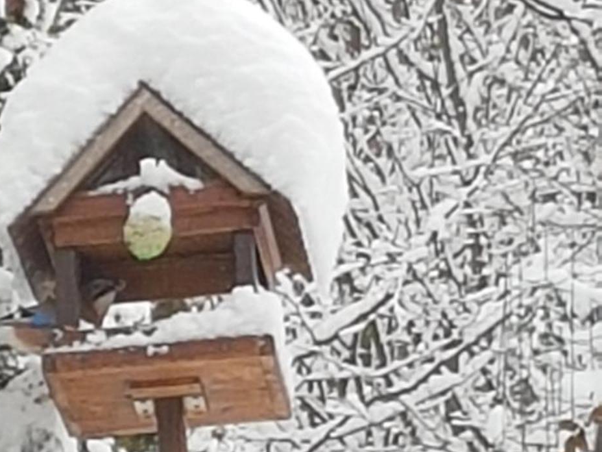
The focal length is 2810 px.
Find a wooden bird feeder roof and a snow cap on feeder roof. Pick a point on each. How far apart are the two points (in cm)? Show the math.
Wooden bird feeder roof: pixel (192, 212), depth ≈ 426.3 cm
Snow cap on feeder roof: pixel (197, 84), depth ≈ 427.8 cm
Offset in the image plane ≈ 19.7 cm
Depth offset = 427.8 - 426.3 = 1.5 cm
Distance = √(offset in the image plane² + depth offset²) = √(19.7² + 1.5²) = 19.8 cm
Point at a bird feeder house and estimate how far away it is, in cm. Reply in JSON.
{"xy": [184, 267], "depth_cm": 430.3}
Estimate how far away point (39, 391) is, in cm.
439.5
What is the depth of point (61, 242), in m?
4.274
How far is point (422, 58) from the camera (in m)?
4.442
